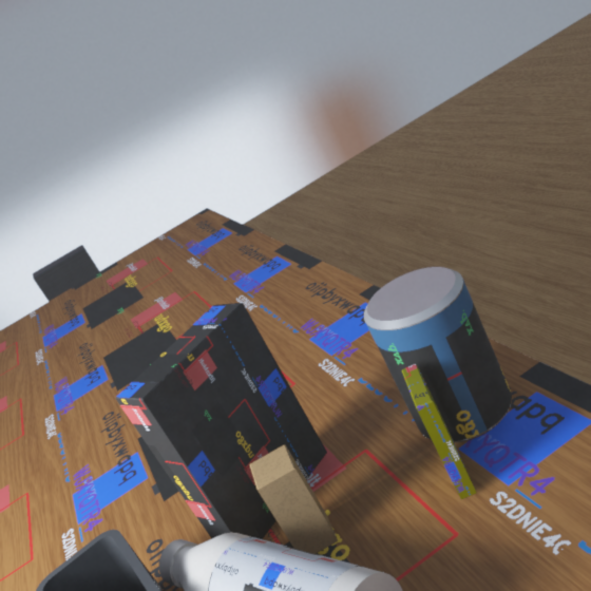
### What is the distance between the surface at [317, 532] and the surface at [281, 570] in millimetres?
81

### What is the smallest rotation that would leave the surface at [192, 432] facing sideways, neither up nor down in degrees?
0

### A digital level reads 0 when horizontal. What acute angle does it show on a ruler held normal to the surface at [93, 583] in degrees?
0

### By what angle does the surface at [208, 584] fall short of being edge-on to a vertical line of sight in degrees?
50

